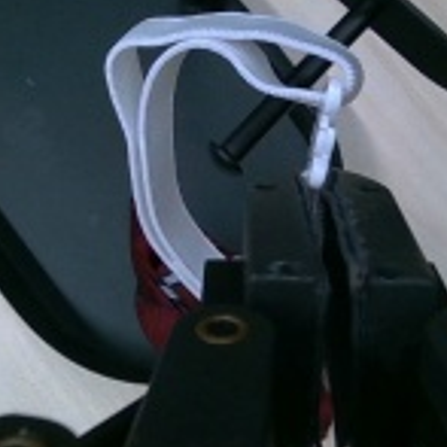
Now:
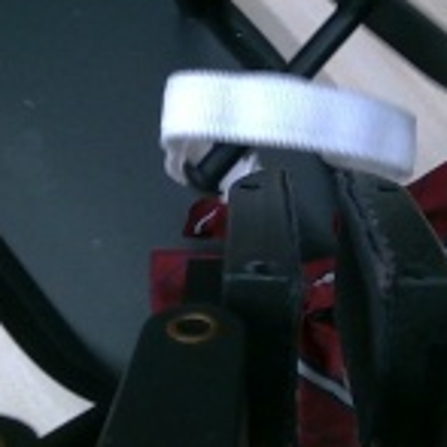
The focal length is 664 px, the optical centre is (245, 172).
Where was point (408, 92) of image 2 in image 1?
[396, 85]
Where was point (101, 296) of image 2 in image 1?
[97, 270]
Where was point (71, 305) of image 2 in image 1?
[68, 278]
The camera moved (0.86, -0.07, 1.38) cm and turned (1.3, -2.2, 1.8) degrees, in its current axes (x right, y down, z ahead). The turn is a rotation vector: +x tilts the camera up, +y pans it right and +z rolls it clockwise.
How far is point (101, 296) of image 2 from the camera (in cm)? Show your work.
Match in image 1: (97, 270)
Lens distortion: small
With the camera's turn undone = (97, 270) rotated by (-1.3, 2.2, -1.8) degrees = (126, 289)
Disparity in x = 126 - 101 = 25 px
Pixels from centre = 126 - 245 = -119 px
Depth = (focal length × move right - pixels from centre × move ahead) / disparity = (664 × 0.86 - (-119) × 1.38) / 25 = (571.04 - (-164.22)) / 25 = 735.26 / 25 = 29.4 cm
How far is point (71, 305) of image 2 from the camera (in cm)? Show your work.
Match in image 1: (68, 278)
Lens distortion: small
With the camera's turn undone = (68, 278) rotated by (-1.3, 2.2, -1.8) degrees = (98, 298)
Disparity in x = 98 - 71 = 27 px
Pixels from centre = 98 - 245 = -147 px
Depth = (focal length × move right - pixels from centre × move ahead) / disparity = (664 × 0.86 - (-147) × 1.38) / 27 = (571.04 - (-202.86)) / 27 = 773.9 / 27 = 28.7 cm
